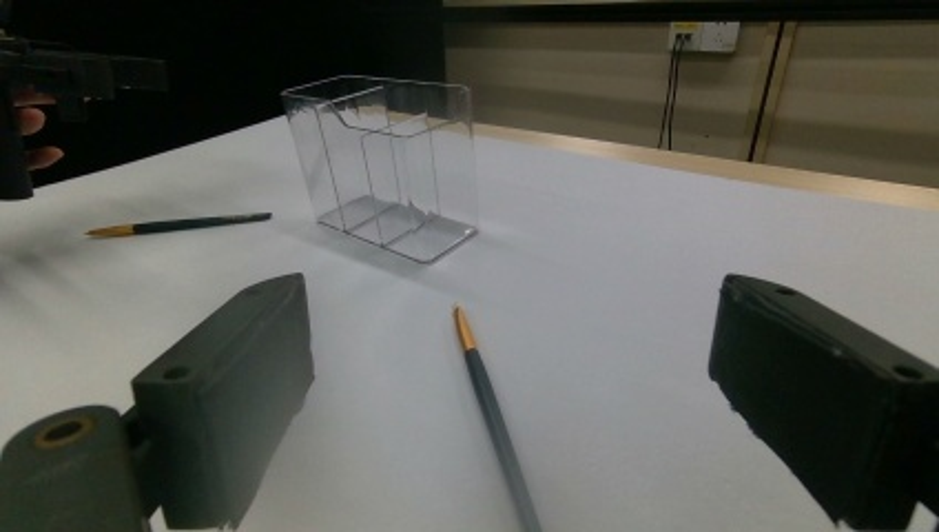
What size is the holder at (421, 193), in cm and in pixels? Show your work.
True size ≈ 12.6 cm
Edge pixels: (375, 78), (385, 247)
Size in the image = √((385 − 375)² + (247 − 78)²) = 169 px
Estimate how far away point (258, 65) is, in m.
1.000
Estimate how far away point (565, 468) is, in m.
0.179
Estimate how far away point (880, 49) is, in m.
1.153
